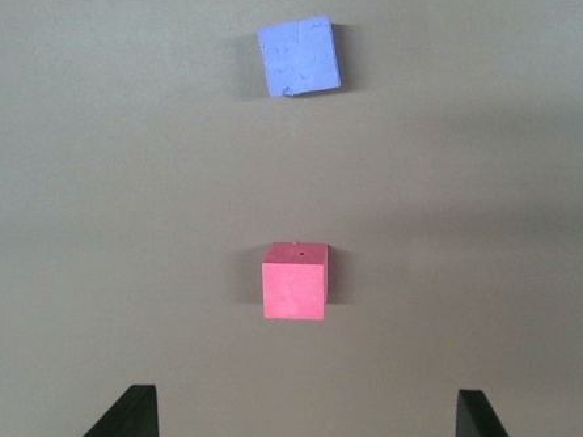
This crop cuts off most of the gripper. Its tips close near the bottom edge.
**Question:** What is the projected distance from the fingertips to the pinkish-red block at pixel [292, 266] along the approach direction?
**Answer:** 328 mm

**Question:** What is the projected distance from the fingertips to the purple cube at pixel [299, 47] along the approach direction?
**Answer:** 287 mm

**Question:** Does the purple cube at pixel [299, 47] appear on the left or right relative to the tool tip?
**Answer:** left

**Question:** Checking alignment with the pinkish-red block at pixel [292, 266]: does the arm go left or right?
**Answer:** left

